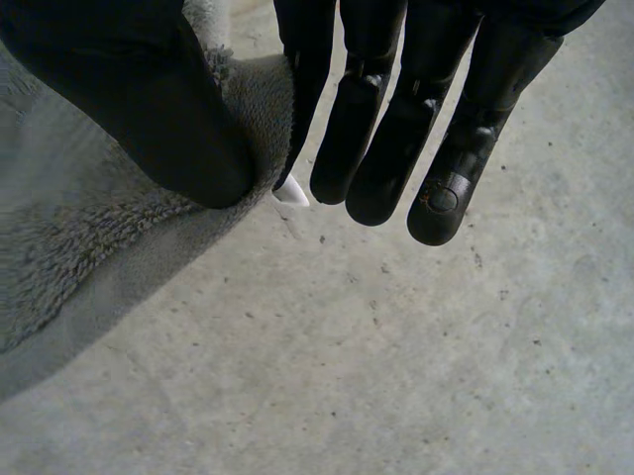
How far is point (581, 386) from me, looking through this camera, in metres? 0.666 m
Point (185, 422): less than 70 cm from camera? yep
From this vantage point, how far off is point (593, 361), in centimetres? 68.4 cm
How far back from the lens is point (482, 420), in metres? 0.603 m
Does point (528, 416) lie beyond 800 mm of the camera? nope
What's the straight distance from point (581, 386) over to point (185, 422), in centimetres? 64.7 cm
